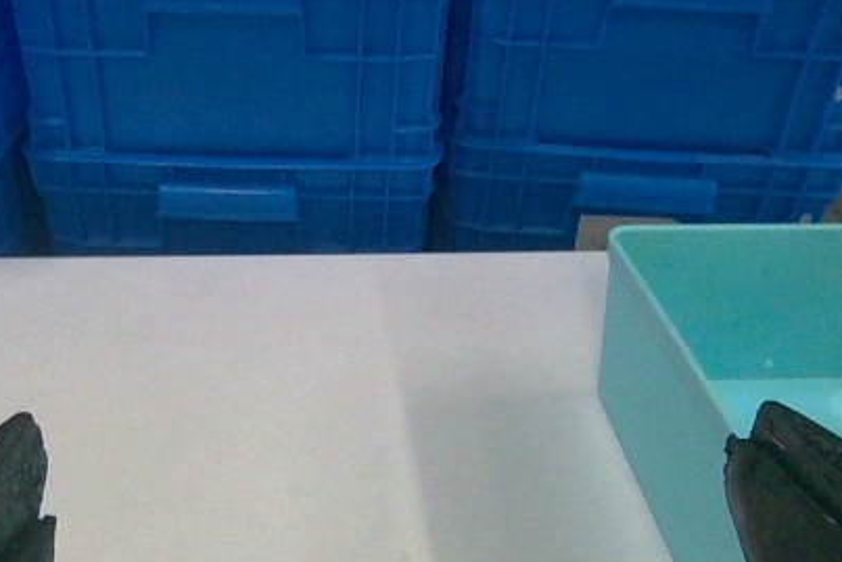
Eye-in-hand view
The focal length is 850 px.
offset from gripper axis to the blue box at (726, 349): right by 22 cm, then down by 23 cm
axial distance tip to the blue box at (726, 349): 30 cm
